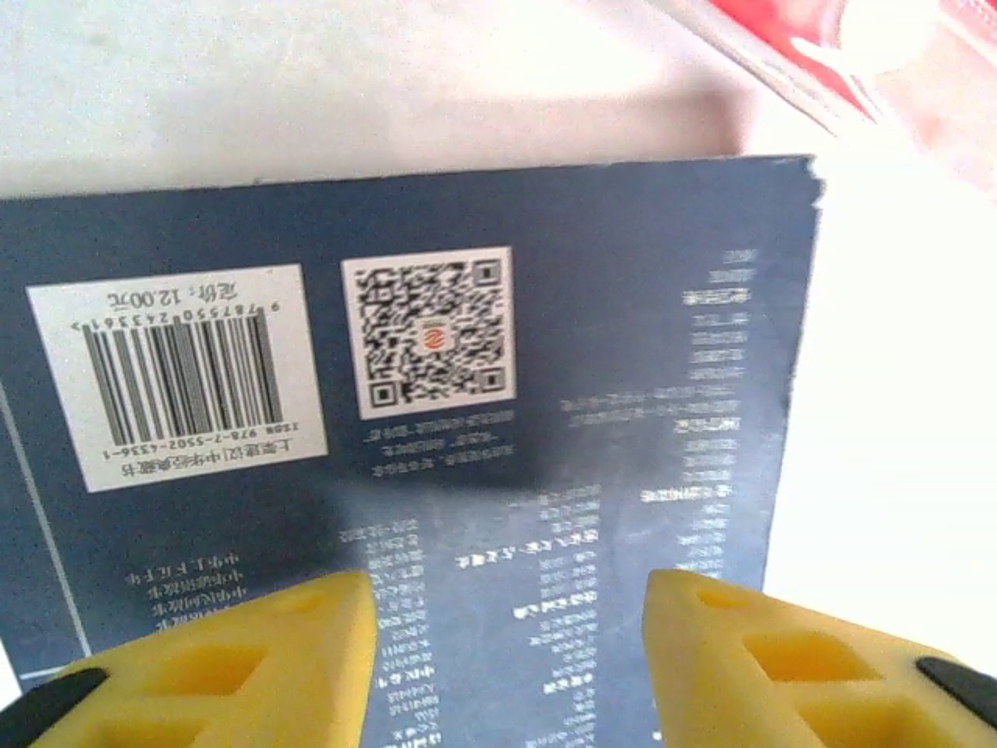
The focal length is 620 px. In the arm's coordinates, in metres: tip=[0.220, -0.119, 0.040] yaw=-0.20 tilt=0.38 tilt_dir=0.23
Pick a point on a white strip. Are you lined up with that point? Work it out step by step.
White strip: at (5, 404)
Going straight down, the gripper lands at: (481, 552)
Offset right in the image ≈ -0.064 m
Offset up in the image ≈ 0.034 m
Image right, in the arm's axes = (cos(yaw), sin(yaw)) = (cos(-0.20), sin(-0.20)) = (0.980, -0.199)
Image up, in the arm's axes = (-sin(yaw), cos(yaw)) = (0.199, 0.980)
Move = offset right × image right + offset up × image up = -0.064 × (0.980, -0.199) + 0.034 × (0.199, 0.980) = (-0.056, 0.046) m
Target = tip + move = (0.220, -0.119) + (-0.056, 0.046) = (0.164, -0.073) m
Distance to move = √((-0.056)² + 0.046²) = 0.072 m
Lined up (within 0.02 m)? 0.072 ≥ 0.02, so no
